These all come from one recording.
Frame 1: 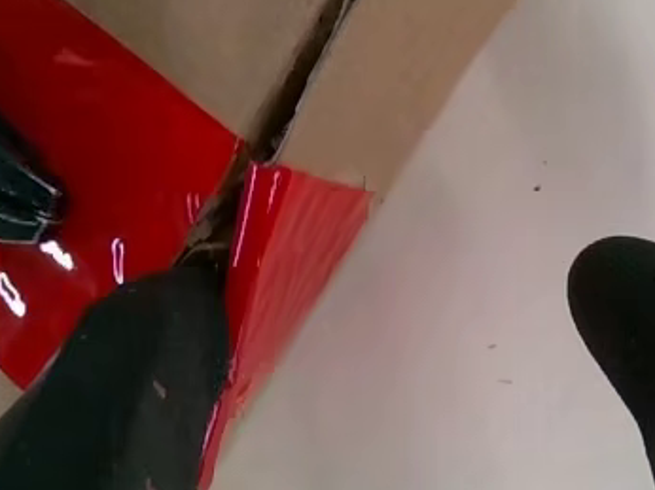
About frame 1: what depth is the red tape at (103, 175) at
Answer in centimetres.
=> About 10.9 cm
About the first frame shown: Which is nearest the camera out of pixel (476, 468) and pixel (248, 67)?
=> Pixel (248, 67)
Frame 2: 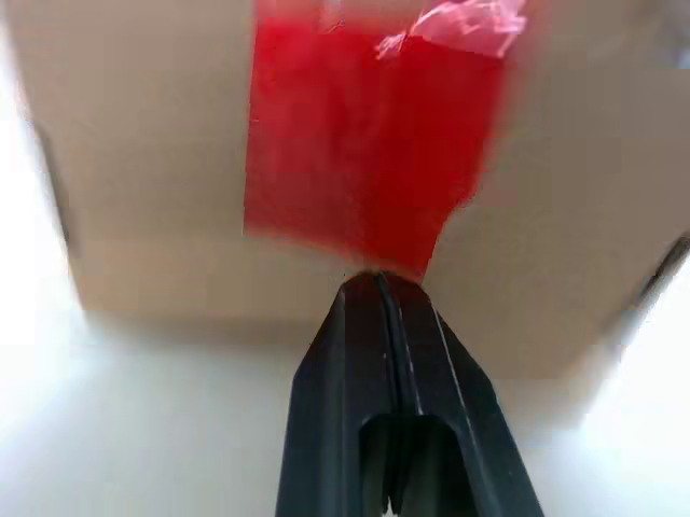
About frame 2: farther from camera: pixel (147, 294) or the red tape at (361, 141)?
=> Pixel (147, 294)
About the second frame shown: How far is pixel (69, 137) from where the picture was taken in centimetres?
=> About 8.0 cm
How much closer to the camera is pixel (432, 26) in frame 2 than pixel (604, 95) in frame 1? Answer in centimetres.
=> 7.5 cm
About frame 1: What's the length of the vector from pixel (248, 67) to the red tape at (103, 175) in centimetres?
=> About 2.7 cm
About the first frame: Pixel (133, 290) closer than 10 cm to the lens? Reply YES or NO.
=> YES
